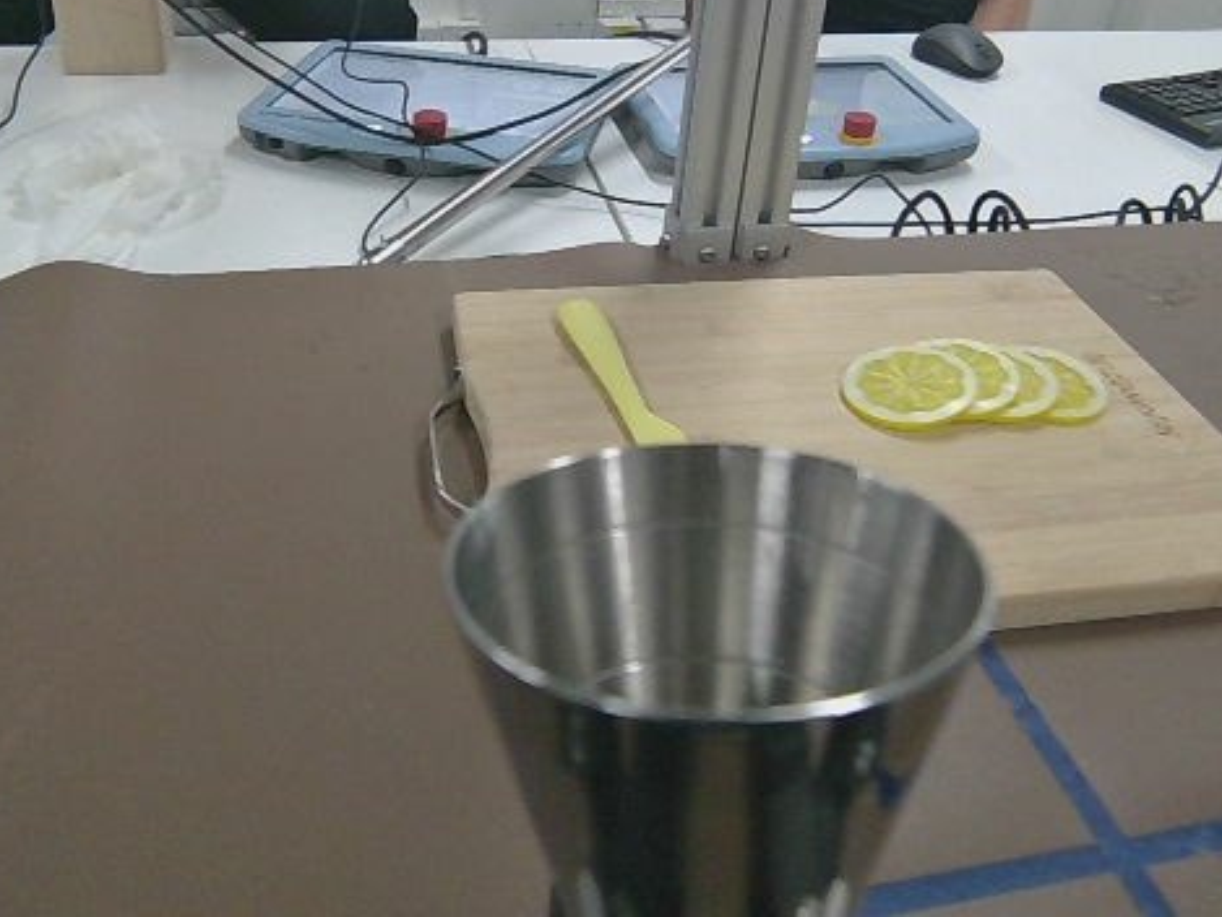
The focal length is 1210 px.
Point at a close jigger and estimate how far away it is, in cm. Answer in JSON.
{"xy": [720, 636], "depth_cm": 14.1}
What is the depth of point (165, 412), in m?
0.53
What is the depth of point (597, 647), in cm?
13.7
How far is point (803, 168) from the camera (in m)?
1.03
